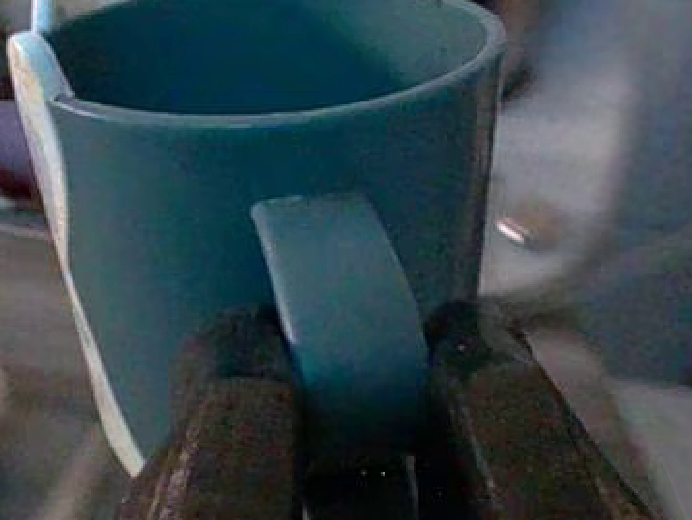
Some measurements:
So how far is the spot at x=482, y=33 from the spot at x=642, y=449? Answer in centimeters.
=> approx. 34.6 cm
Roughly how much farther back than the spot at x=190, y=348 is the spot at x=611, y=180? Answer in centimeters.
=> approx. 46.9 cm
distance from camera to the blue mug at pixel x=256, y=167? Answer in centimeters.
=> approx. 9.0 cm
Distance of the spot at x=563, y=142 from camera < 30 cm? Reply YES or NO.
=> NO
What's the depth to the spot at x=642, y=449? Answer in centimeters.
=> approx. 41.3 cm
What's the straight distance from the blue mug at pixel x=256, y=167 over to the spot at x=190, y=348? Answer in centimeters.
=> approx. 2.2 cm
